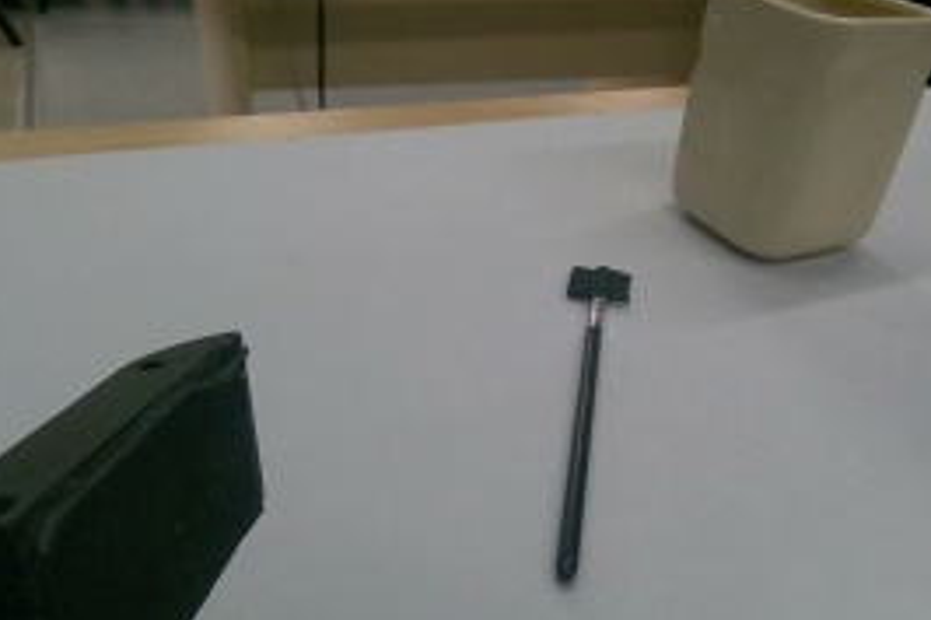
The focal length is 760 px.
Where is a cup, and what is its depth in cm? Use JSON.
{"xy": [803, 113], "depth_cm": 30.4}
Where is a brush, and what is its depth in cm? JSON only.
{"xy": [582, 411], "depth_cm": 24.4}
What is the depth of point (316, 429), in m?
0.230
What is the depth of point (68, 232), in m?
0.306
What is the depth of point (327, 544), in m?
0.197
